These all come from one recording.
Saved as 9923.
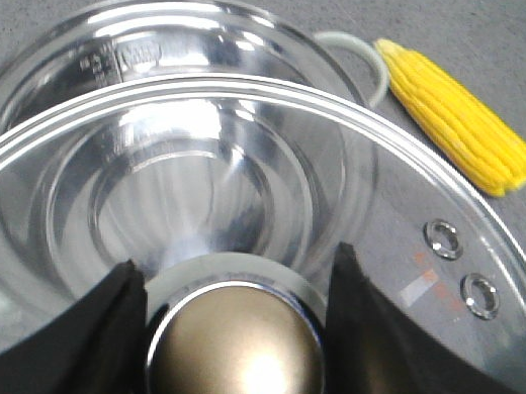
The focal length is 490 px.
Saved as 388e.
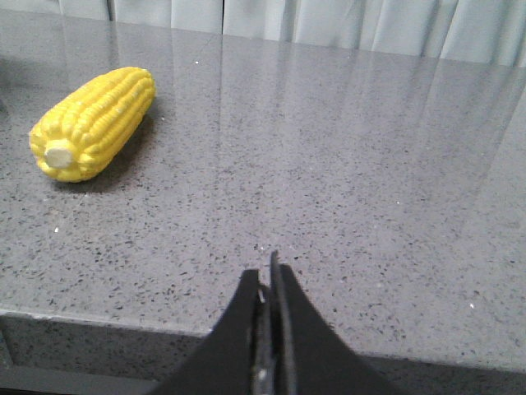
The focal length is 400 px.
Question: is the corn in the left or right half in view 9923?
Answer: right

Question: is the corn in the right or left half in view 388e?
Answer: left

